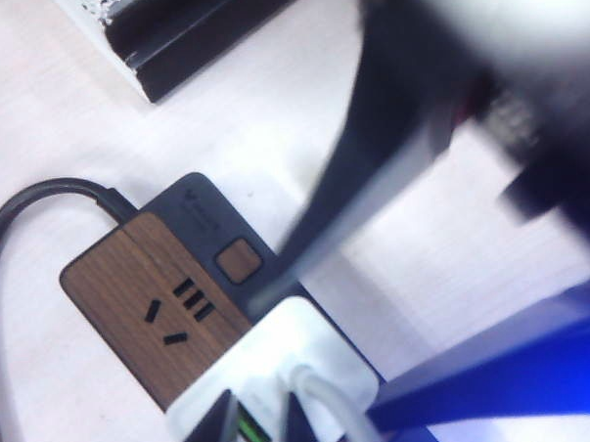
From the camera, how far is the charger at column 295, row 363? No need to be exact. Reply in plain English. The charger at column 295, row 363 is at a depth of 11 cm.
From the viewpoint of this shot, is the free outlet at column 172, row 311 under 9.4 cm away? Nope.
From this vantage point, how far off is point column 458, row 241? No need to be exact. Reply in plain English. The camera is separated from point column 458, row 241 by 22 cm.
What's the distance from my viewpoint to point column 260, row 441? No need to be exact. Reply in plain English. The distance between the lens and point column 260, row 441 is 10 cm.
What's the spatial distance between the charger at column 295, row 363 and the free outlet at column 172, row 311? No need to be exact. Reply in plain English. The distance of the charger at column 295, row 363 from the free outlet at column 172, row 311 is about 9 cm.
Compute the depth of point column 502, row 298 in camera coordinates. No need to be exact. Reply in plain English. The camera is separated from point column 502, row 298 by 22 cm.
